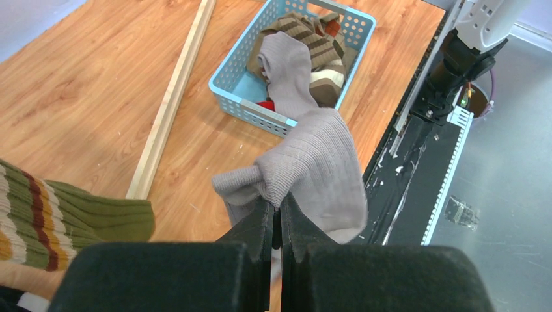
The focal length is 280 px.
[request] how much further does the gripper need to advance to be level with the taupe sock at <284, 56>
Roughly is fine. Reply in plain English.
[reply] The along-axis distance from the fingertips to the taupe sock at <284, 56> works out to 37 centimeters.
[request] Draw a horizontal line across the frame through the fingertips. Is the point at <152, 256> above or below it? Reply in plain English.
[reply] In the frame, the point at <152, 256> is below the fingertips.
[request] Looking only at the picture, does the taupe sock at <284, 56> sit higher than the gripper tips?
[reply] Yes.
